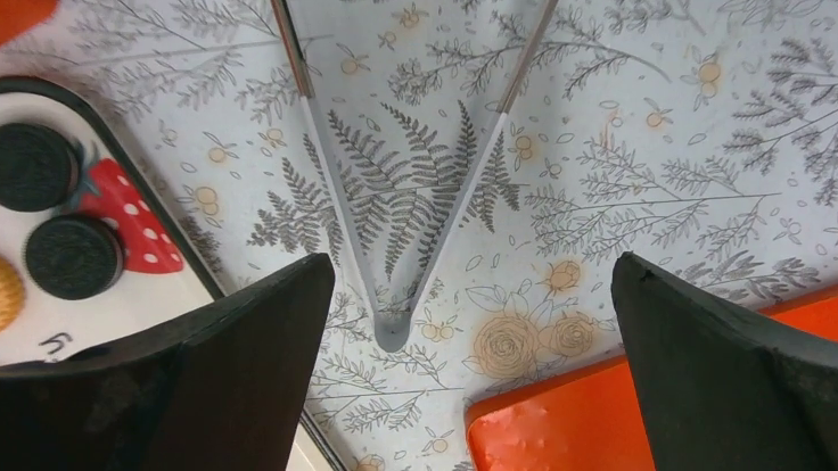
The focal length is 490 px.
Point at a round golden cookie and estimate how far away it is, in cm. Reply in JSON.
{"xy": [3, 282], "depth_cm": 26.1}
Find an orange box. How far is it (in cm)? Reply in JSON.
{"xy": [563, 424], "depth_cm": 30.9}
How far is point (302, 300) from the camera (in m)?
0.125
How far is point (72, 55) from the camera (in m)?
0.258
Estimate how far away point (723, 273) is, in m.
0.307
